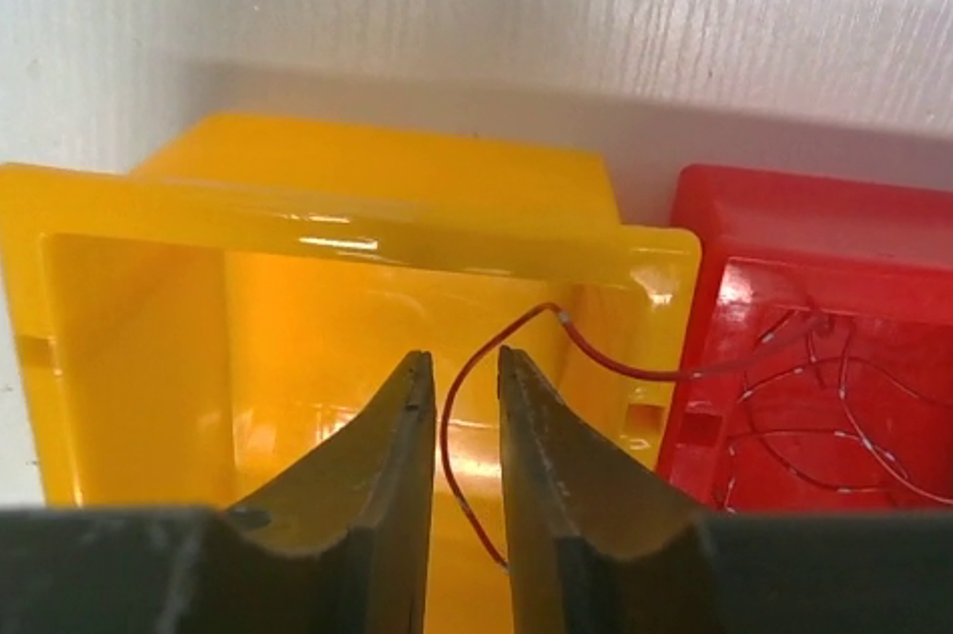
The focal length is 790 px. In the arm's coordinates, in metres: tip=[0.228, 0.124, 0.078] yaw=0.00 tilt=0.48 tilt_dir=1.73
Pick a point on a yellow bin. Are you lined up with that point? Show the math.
Yellow bin: at (213, 301)
Going straight down, the gripper lands at: (487, 239)
Error right in the picture: about -0.073 m
Error up in the picture: about -0.015 m
Picture right, in the arm's axes = (cos(yaw), sin(yaw)) = (cos(0.00), sin(0.00)) = (1.000, 0.000)
Picture up, in the arm's axes = (-sin(yaw), cos(yaw)) = (0.000, 1.000)
Move = error right * picture right + error up * picture up = -0.073 * (1.000, 0.000) + (-0.015) * (0.000, 1.000) = (-0.073, -0.015) m
Goal = tip + move = (0.228, 0.124) + (-0.073, -0.015) = (0.155, 0.109) m
Distance to move = sqrt((-0.073)^2 + (-0.015)^2) = 0.075 m
Lined up (within 0.02 m)? 0.075 >= 0.02, so no
